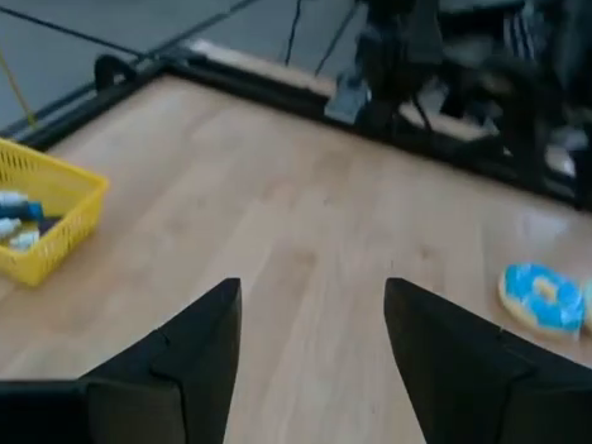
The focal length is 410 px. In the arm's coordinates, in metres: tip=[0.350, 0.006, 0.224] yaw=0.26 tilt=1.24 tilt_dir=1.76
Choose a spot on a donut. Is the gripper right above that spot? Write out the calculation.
Donut: pixel (542, 297)
Where the gripper would land: below the image
Offset right in the image: about 0.303 m
Offset up in the image: about 0.197 m
Image right, in the arm's axes = (cos(yaw), sin(yaw)) = (cos(0.26), sin(0.26)) = (0.966, 0.257)
Image up, in the arm's axes = (-sin(yaw), cos(yaw)) = (-0.257, 0.966)
Move = offset right * image right + offset up * image up = 0.303 * (0.966, 0.257) + 0.197 * (-0.257, 0.966) = (0.242, 0.268) m
New position = tip + move = (0.350, 0.006) + (0.242, 0.268) = (0.592, 0.274) m
Distance to move = sqrt(0.242^2 + 0.268^2) = 0.361 m
Lined up (within 0.02 m)? 0.361 >= 0.02, so no
